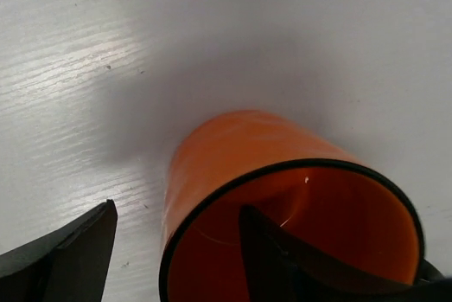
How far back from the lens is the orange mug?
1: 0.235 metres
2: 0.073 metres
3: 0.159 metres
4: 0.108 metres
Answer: 4
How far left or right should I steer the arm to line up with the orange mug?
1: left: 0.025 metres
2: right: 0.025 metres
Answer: 2
